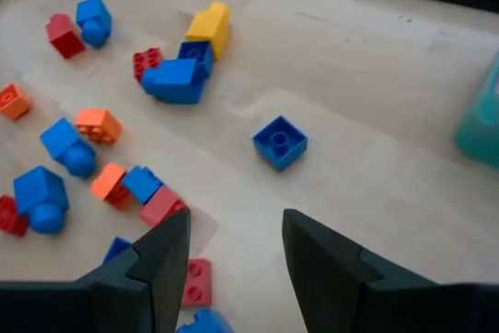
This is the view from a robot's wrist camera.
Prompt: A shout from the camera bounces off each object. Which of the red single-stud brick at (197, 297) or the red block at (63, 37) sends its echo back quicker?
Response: the red single-stud brick

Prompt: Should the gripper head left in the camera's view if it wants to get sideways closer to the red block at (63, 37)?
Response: yes

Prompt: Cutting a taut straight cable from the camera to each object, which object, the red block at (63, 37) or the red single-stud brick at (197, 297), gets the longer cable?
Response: the red block

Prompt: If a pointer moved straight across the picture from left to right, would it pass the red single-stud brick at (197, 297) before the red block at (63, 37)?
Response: no

